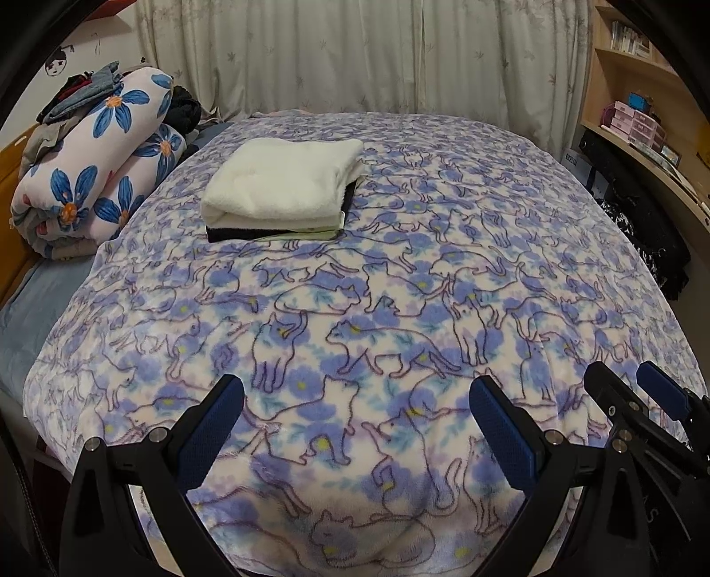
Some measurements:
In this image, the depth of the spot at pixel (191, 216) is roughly 0.534 m.
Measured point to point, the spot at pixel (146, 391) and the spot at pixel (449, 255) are 0.491 m apart.
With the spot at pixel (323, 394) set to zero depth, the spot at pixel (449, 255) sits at 0.156 m.
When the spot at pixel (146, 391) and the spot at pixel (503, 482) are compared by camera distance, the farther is the spot at pixel (146, 391).
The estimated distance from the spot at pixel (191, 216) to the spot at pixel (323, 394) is 0.520 m.
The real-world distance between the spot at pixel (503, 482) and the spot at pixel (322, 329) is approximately 0.271 m.
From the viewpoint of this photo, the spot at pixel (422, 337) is 0.327 m away.
